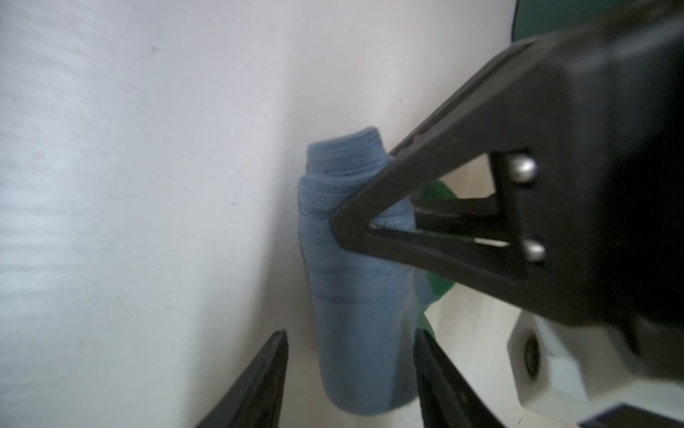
How far is the spot at (494, 122) away from the spot at (150, 13)? I need it in centimeters.

It comes to 10.8 centimeters.

Please estimate how far the spot at (316, 68) lies from the spot at (168, 311). I need it in centimeters.

About 11.2 centimeters.

Distance of the spot at (168, 311) from the lens? I need it in centimeters.

It's roughly 9.1 centimeters from the lens.

Which one's nearer, the spot at (150, 13) or the spot at (316, 68)?

Closer: the spot at (150, 13)

Pick the nearer of the spot at (494, 122) and the spot at (143, 403).

The nearer one is the spot at (494, 122).

